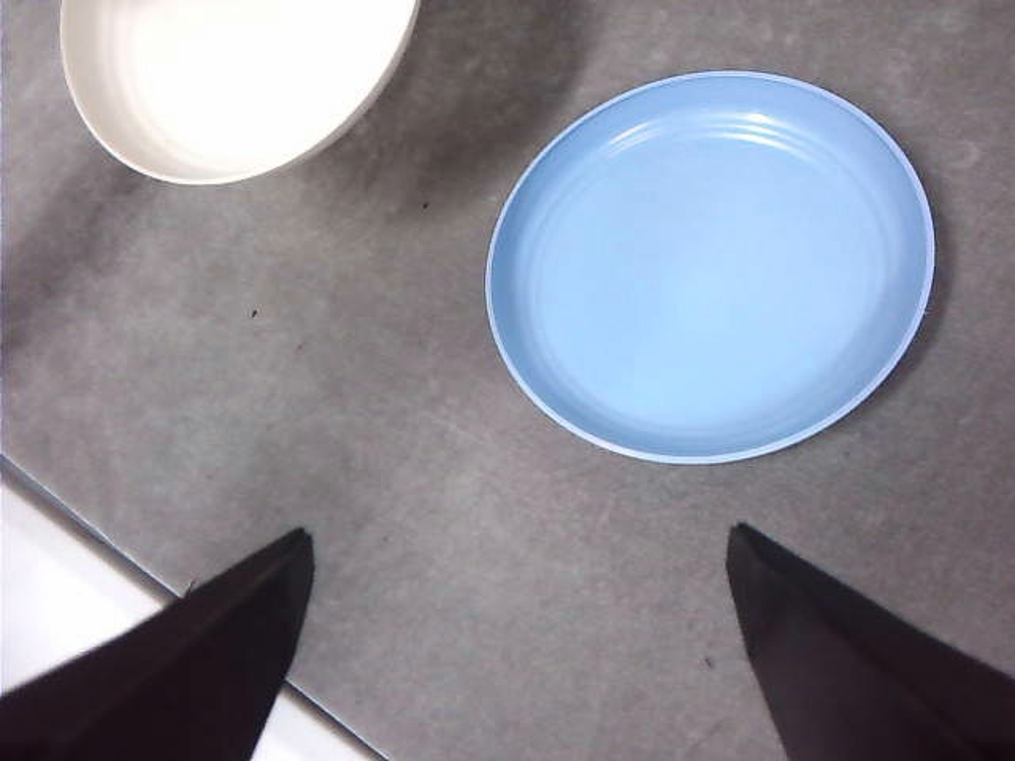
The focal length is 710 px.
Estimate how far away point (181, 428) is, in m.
0.417
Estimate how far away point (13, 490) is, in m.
0.440
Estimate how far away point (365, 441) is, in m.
0.378
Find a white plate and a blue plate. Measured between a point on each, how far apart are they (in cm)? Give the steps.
White plate: pixel (238, 80), depth ≈ 38.1 cm
Blue plate: pixel (711, 267), depth ≈ 35.0 cm
Difference across the image ≈ 26.4 cm
Depth difference = 38.1 - 35.0 = 3.1 cm
Distance = √(difference across the image² + depth difference²) = √(26.4² + 3.1²) = 26.6 cm
